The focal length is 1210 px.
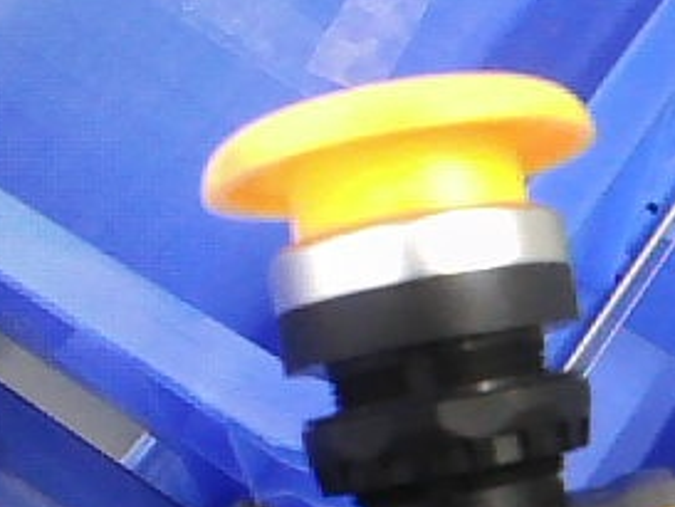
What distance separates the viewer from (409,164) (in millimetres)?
113

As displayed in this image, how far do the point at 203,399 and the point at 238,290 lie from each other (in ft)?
0.650

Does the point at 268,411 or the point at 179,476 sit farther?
the point at 179,476

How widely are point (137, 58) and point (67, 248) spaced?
0.788 feet

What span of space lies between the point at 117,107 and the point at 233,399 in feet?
0.837

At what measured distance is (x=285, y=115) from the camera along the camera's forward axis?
11.1cm

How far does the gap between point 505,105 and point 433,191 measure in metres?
0.010

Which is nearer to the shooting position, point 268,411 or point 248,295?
point 268,411

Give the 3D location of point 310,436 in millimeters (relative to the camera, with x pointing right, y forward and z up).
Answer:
(-3, 118, -18)

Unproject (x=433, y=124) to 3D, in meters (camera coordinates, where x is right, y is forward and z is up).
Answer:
(0.009, 0.110, 0.012)

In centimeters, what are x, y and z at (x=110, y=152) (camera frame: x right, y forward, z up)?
(-8.2, 46.1, 3.7)

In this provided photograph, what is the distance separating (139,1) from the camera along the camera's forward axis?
494 millimetres

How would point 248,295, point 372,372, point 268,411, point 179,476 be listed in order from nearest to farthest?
point 372,372 < point 268,411 < point 179,476 < point 248,295

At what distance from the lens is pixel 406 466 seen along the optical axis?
111 mm

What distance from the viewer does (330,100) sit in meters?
0.110

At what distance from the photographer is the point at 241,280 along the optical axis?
43.7 cm

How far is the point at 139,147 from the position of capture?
0.463 metres

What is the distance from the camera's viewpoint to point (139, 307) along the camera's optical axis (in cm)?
24.7

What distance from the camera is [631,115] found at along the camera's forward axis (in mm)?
266

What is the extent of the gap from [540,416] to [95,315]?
151 millimetres

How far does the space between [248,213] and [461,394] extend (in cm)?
2.8

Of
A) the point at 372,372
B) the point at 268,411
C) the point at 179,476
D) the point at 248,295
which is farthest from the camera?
the point at 248,295
